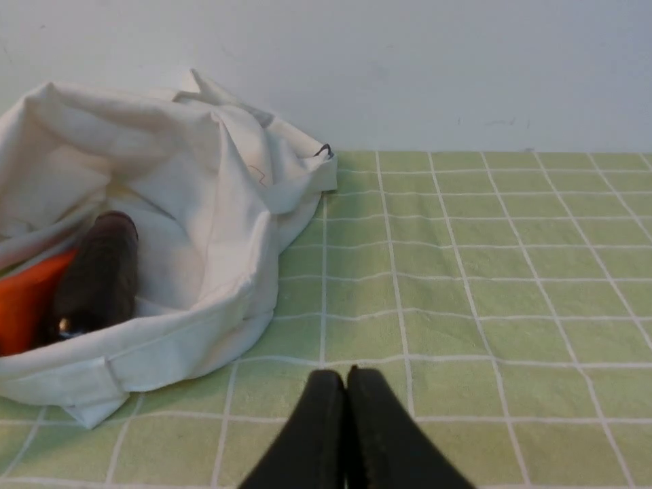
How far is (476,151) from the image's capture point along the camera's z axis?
1.898 ft

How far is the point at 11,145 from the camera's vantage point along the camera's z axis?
1.123 ft

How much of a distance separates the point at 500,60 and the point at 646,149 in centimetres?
17.5

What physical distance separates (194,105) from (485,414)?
316 mm

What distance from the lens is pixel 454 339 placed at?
36.2 centimetres

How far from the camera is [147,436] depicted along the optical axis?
301mm

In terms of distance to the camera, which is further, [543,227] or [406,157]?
[406,157]

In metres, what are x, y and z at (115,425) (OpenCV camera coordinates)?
(-0.105, 0.090, 0.305)

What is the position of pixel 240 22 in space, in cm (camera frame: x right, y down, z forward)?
(-7.1, -18.2, 50.7)

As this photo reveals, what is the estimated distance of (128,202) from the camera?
0.42m

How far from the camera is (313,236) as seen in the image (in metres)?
0.45

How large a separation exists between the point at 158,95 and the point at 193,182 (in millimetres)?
106

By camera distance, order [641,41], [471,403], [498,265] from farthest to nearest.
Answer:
1. [641,41]
2. [498,265]
3. [471,403]

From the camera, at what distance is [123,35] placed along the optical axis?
0.51 m

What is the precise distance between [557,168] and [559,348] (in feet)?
0.79

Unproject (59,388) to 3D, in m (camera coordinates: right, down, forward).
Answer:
(-0.125, 0.068, 0.287)

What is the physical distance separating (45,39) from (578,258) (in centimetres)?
45.7

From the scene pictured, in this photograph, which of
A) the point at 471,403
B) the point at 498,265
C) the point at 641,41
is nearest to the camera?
the point at 471,403

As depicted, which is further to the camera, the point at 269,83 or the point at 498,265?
the point at 269,83

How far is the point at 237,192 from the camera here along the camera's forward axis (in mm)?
363

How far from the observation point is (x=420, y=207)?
49.1cm

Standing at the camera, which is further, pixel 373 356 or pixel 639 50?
pixel 639 50

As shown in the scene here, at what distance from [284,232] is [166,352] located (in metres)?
0.15
